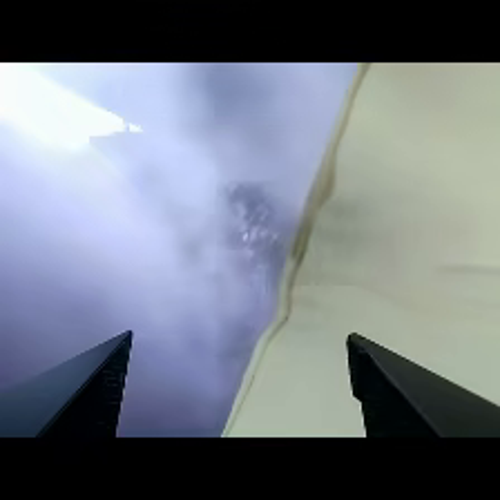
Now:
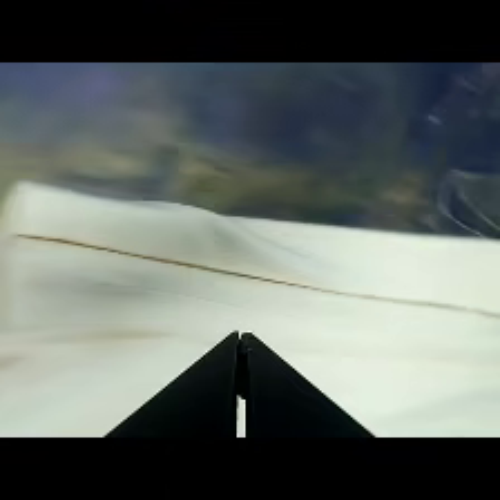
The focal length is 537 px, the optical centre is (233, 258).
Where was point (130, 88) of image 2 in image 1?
out of view
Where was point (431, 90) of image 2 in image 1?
out of view
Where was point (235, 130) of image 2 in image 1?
out of view
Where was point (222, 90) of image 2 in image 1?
out of view
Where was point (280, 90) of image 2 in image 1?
out of view
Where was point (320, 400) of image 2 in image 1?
on the gripper
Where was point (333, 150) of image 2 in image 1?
out of view
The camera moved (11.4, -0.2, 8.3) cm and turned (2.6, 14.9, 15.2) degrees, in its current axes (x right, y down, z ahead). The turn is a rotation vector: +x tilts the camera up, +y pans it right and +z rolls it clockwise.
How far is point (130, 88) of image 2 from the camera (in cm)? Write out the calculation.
In image 1: out of view, so can't triangulate
Estimated depth ≈ 24.2 cm
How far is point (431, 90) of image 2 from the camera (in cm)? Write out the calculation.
In image 1: out of view, so can't triangulate
Estimated depth ≈ 32.6 cm
